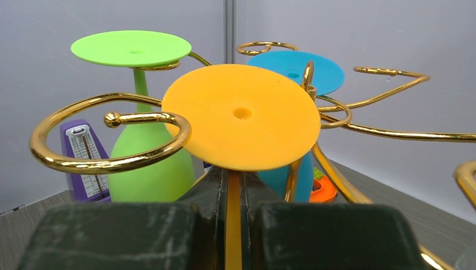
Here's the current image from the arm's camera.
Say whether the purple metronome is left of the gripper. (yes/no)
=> yes
